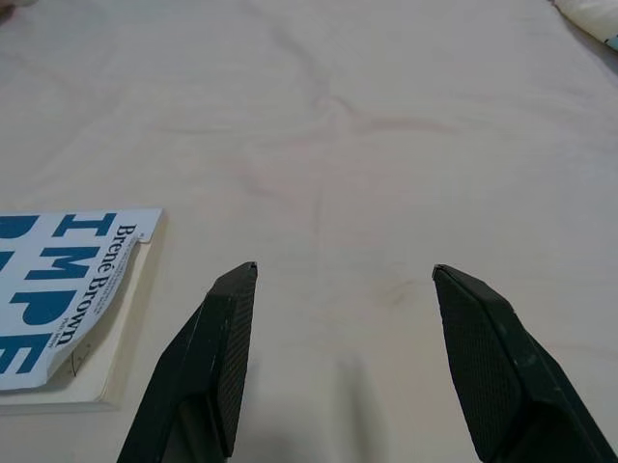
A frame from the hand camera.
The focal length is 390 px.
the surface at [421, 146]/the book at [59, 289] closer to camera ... the book at [59, 289]
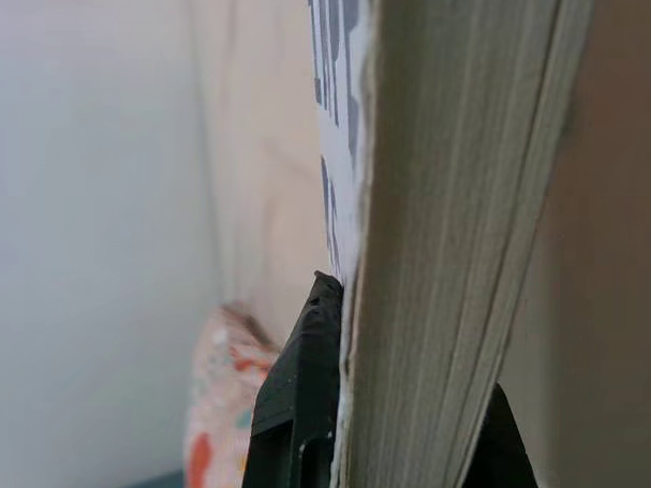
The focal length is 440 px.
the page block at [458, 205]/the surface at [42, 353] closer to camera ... the page block at [458, 205]
